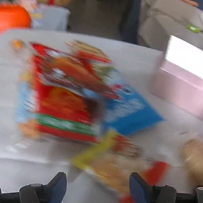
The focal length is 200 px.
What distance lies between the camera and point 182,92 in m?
0.302

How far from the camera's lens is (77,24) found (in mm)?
2133

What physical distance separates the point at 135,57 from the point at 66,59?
23.1 cm

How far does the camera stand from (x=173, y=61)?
447mm

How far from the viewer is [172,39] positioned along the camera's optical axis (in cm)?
42.4

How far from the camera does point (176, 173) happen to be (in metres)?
0.212

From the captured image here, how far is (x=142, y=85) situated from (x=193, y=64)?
192mm

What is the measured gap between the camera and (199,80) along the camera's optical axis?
28.0 cm

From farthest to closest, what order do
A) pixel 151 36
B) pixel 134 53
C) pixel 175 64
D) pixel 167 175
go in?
1. pixel 151 36
2. pixel 134 53
3. pixel 175 64
4. pixel 167 175

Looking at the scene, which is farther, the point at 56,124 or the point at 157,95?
the point at 157,95

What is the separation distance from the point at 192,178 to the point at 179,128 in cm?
8.8

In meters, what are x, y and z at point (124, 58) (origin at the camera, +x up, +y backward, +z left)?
(0.092, -0.409, -0.047)

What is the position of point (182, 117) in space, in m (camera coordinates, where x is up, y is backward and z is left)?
(-0.024, -0.302, -0.133)

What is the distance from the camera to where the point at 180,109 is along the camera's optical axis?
0.318 m

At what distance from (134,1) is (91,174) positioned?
6.333ft

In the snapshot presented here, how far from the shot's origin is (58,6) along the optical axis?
1685 mm

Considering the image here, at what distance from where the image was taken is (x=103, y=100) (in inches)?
9.66

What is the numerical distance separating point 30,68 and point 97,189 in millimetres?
175

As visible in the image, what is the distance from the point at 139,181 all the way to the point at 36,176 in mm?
104

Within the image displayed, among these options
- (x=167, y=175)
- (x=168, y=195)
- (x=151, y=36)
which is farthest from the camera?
(x=151, y=36)

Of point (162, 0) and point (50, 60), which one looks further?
point (162, 0)

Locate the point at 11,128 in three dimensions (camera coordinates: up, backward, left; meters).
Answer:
(-0.028, -0.203, 0.101)
